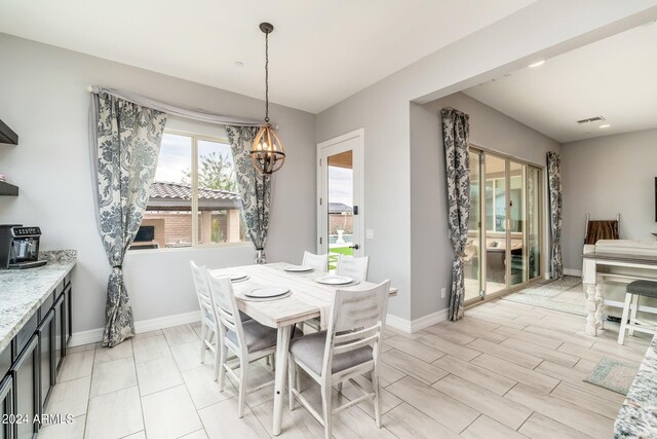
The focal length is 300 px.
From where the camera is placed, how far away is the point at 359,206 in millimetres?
3906

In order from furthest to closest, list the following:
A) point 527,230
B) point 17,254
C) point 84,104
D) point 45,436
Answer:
point 527,230, point 84,104, point 17,254, point 45,436

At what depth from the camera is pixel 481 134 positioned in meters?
4.29

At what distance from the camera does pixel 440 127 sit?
11.9 ft

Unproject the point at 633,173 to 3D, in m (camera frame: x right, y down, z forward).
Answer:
(5.86, -0.89, 5.69)

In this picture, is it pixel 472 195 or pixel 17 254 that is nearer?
pixel 17 254

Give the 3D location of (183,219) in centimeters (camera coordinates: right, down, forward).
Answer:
(-177, 0, 360)

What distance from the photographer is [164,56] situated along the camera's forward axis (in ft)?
9.93

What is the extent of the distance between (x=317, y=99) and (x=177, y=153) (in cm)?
197

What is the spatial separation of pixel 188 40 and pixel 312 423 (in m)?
3.32

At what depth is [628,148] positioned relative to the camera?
18.8 feet

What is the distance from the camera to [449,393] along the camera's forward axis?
2176 millimetres

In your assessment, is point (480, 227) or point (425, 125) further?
point (480, 227)

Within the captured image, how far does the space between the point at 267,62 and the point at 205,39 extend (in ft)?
1.92

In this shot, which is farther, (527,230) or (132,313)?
(527,230)

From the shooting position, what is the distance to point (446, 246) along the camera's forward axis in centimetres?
366

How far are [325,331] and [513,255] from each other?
14.5 feet

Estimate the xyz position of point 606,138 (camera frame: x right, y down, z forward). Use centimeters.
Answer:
(563, -164, 601)

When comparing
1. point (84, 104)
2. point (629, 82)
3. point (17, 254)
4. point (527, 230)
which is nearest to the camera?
point (17, 254)

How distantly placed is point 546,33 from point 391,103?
1533 mm

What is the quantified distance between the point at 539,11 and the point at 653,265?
8.26ft

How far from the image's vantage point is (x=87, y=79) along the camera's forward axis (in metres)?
2.97

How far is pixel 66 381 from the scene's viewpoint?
2.29m
